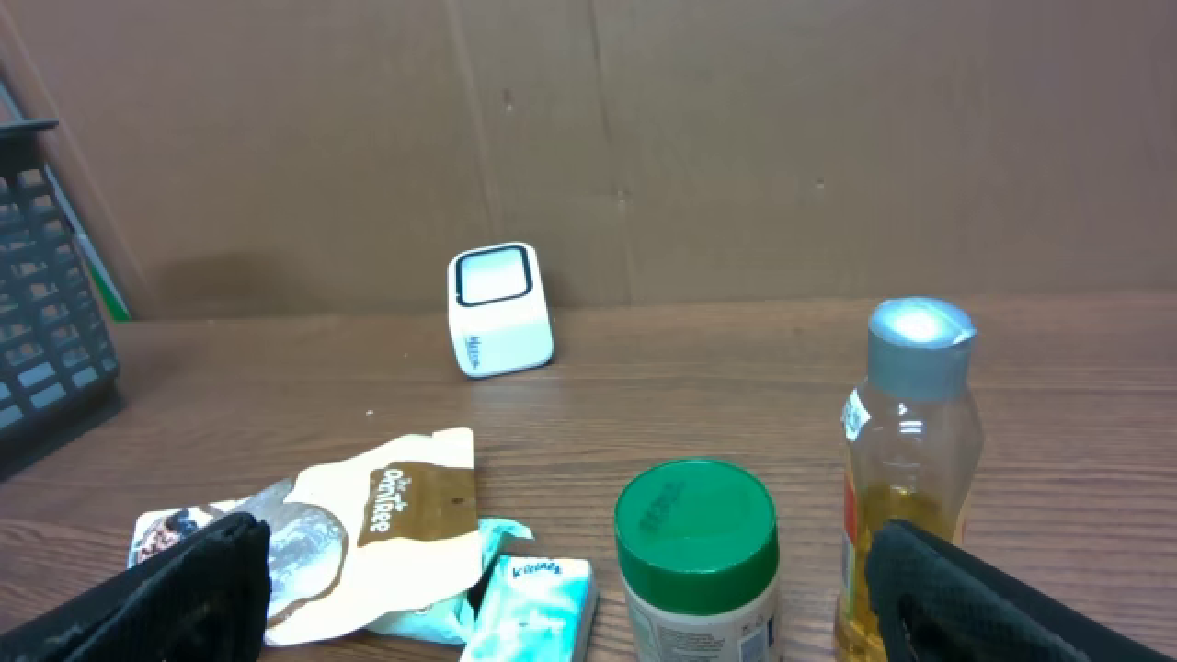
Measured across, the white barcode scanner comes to 88 millimeters.
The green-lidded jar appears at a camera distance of 242 millimeters.
